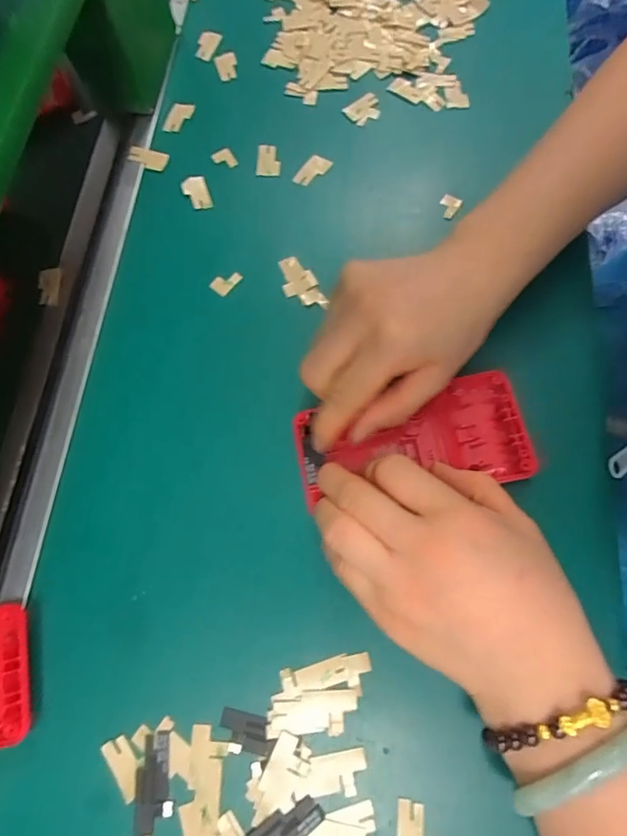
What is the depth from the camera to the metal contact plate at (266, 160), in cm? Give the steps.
Edges: (268, 144), (268, 177)
Real span across the view ≈ 2.3 cm
Span in pixels = 177 - 144 = 33 px
Focal length ≈ 500 px
Depth = focal length · real span / span in pixels = 500 · 2.3 / 33 = 34.8 cm
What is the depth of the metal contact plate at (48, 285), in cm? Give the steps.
Edges: (52, 267), (46, 306)
Real span across the view ≈ 2.6 cm
Span in pixels = √((52 - 46)² + (306 - 267)²) = 39 px
Depth = focal length · real span / span in pixels = 500 · 2.6 / 39 = 33.3 cm
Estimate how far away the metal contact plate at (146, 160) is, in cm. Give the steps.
Edges: (129, 153), (167, 164)
Real span across the view ≈ 2.9 cm
Span in pixels = √((167 - 129)² + (164 - 153)²) = 40 px
Depth = focal length · real span / span in pixels = 500 · 2.9 / 40 = 36.2 cm
